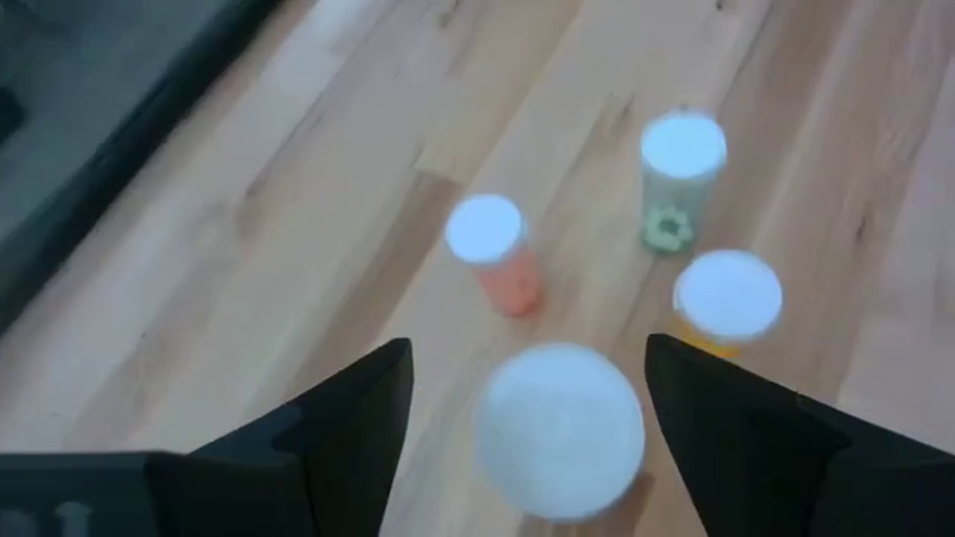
Q: Plotting raw top-origin pixel (x, y) centers on a standard y-up chart, which point sits nearer the chart's bottom, the large white-capped bottle located at (560, 433) or the pinkish bottle located at (490, 245)? Answer in JSON.
A: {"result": "the pinkish bottle"}
Q: Scrolling through this picture from its lower end, which of the pinkish bottle located at (490, 245) or the large white-capped bottle located at (560, 433) do you come across first? Answer in JSON.
A: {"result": "the large white-capped bottle"}
